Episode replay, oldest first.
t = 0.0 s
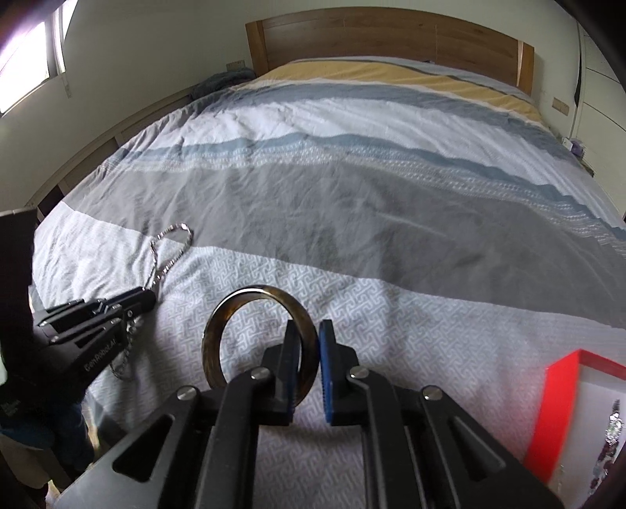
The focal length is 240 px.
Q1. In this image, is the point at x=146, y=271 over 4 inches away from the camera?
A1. yes

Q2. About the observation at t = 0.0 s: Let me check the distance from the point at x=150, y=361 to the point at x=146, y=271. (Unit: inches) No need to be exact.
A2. approx 4 inches

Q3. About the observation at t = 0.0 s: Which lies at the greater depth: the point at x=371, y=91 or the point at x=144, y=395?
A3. The more distant is the point at x=371, y=91.

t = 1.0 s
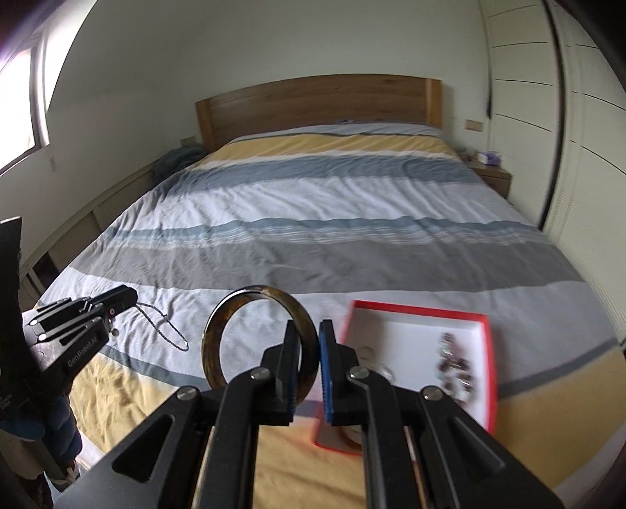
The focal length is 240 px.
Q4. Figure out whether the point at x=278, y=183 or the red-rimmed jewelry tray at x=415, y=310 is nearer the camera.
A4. Pretty sure it's the red-rimmed jewelry tray at x=415, y=310.

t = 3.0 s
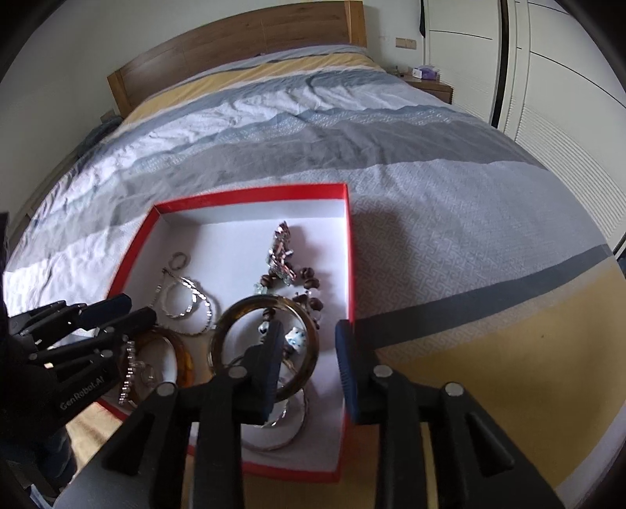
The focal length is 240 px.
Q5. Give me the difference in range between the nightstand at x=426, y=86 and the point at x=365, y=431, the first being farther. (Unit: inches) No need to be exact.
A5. 37 inches, approximately.

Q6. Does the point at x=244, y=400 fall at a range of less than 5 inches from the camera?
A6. yes

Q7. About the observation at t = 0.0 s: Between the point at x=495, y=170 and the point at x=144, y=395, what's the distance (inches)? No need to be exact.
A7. It's about 19 inches.

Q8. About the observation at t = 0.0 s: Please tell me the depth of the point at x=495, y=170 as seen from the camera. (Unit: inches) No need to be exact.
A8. About 10 inches.

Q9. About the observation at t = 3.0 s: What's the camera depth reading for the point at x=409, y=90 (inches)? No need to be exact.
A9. That's 22 inches.

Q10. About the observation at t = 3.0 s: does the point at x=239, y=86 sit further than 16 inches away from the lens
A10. yes

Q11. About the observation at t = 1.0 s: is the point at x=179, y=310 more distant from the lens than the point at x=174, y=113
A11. no

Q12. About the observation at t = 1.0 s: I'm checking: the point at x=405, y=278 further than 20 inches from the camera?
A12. no

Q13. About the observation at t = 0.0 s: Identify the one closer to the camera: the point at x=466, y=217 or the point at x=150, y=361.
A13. The point at x=150, y=361, it seems.

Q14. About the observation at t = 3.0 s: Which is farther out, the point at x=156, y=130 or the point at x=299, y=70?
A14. the point at x=299, y=70

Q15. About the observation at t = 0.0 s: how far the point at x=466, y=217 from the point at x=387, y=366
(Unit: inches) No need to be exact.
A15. I get 7 inches.

